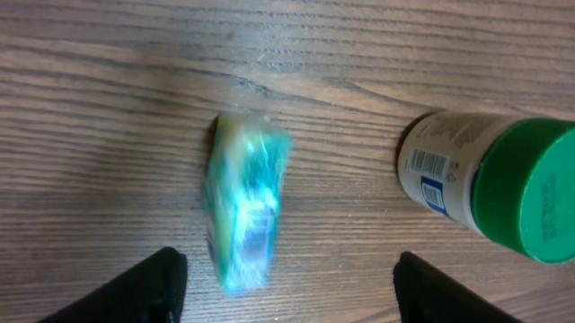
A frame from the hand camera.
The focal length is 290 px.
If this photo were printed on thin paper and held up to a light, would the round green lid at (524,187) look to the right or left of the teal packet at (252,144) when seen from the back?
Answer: Left
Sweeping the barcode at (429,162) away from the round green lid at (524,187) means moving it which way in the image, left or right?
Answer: Left
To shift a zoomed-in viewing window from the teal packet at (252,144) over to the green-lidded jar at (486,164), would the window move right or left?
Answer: Right
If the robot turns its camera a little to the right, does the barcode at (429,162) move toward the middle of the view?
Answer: Yes
